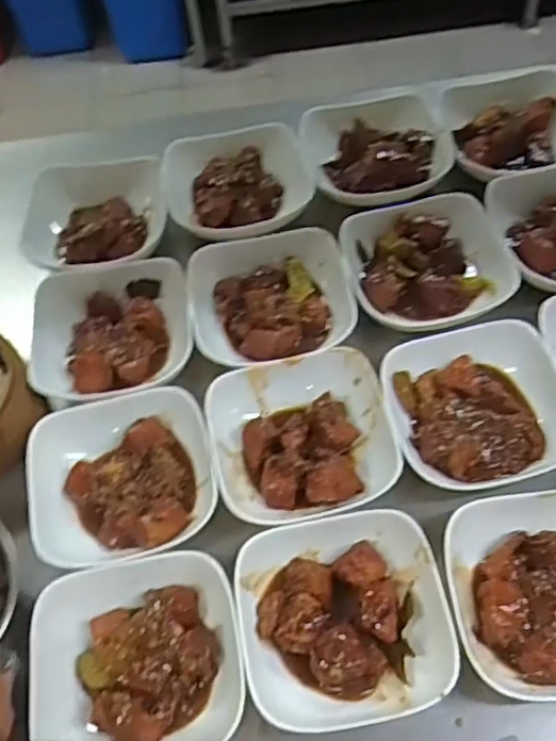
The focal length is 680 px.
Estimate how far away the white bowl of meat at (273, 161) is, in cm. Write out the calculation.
Opposite edges: (164, 197), (312, 171)
Real span ≈ 16.2 cm
Span in pixels = √((312 − 164)² + (197 − 171)²) = 150 px
Distance = focal length × real span / span in pixels = 680 × 16.2 / 150 = 73.4 cm
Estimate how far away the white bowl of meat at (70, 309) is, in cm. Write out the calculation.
Opposite edges: (31, 332), (193, 332)
Real span ≈ 15.3 cm
Span in pixels = 193 − 31 = 162 px
Distance = focal length × real span / span in pixels = 680 × 15.3 / 162 = 64.2 cm
